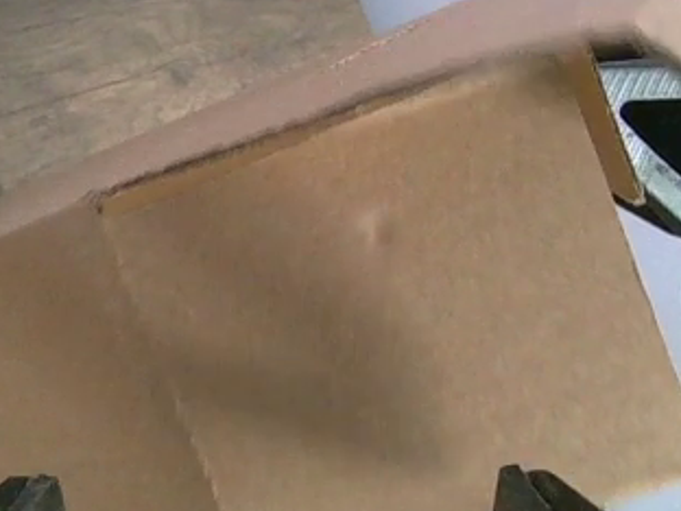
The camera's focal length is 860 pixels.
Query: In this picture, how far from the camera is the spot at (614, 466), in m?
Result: 0.122 m
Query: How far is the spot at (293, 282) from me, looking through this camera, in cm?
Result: 12.2 cm
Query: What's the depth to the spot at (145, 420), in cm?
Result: 13.1 cm
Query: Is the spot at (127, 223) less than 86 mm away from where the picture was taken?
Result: No
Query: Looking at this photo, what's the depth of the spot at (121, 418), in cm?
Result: 13.4 cm
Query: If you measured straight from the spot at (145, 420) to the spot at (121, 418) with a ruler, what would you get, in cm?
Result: 0.5 cm
